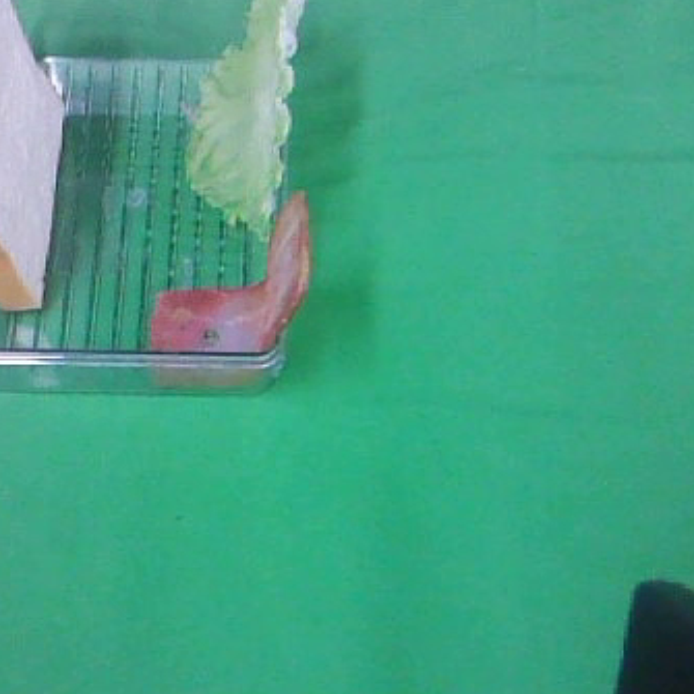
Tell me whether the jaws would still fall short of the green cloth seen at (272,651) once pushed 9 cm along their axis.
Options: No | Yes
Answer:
Yes
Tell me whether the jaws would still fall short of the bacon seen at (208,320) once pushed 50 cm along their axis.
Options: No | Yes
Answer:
No
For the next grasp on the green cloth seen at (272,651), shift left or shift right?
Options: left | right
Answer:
right
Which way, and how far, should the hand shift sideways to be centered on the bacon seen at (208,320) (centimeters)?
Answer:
0.8 cm to the left
